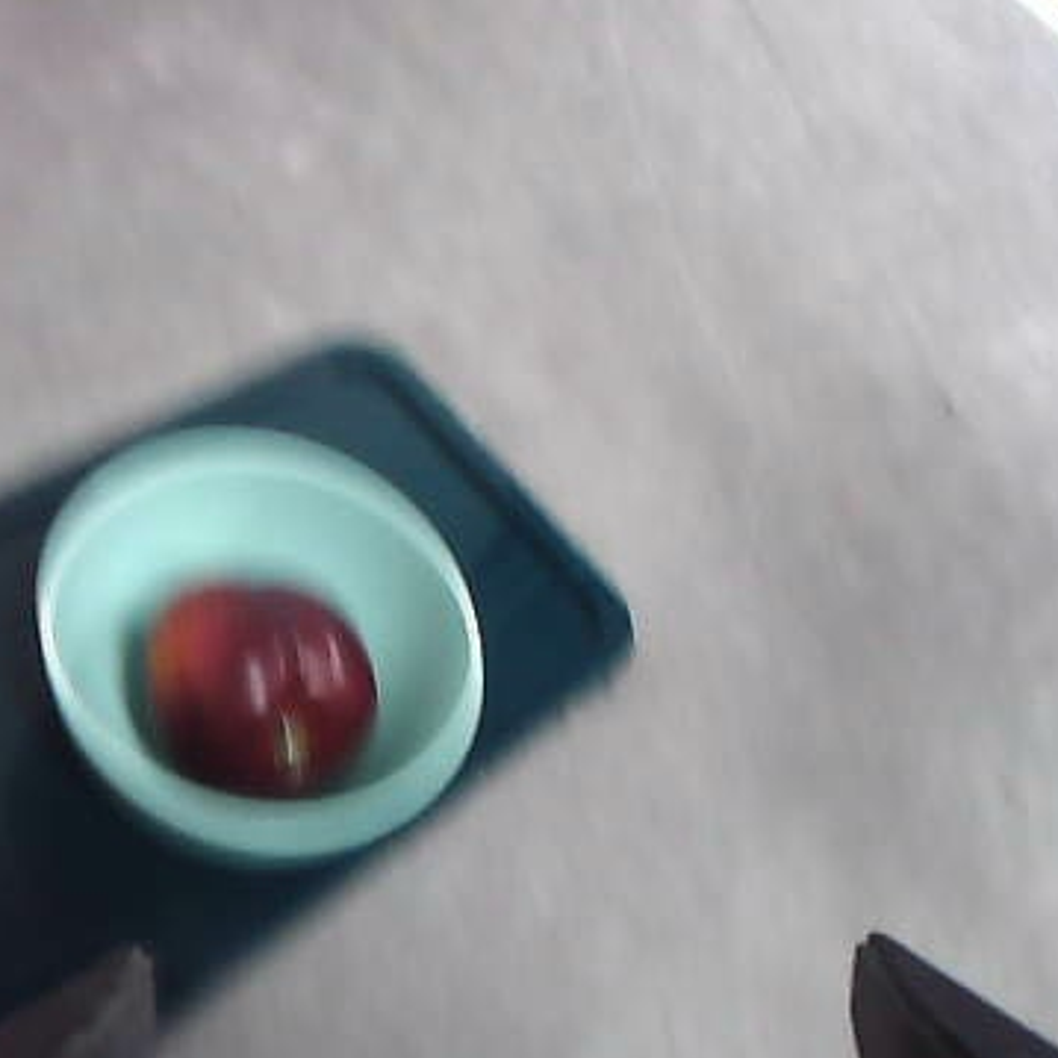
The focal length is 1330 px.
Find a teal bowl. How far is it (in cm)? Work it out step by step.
Position in the image: (207, 502)
Endpoints: (61, 707), (461, 574)
Size in pixels = sqrt((461 - 61)**2 + (707 - 574)**2) = 422 px
Physical size ~ 12.3 cm
Depth = focal length * physical size / size in pixels = 1330 * 12.3 / 422 = 38.8 cm
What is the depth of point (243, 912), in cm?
38.4
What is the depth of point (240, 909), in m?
0.384
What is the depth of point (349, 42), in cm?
60.8
